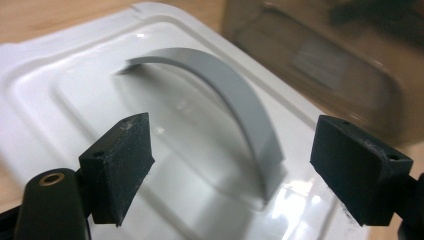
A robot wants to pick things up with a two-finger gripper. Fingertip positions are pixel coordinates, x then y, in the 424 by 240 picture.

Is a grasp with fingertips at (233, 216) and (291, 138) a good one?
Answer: Yes

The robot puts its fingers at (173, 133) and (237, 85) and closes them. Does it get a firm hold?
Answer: Yes

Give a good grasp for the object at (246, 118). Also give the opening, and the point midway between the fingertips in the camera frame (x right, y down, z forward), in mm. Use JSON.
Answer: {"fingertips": [[161, 131], [290, 127]], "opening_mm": 84, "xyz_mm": [12, 5, 134]}

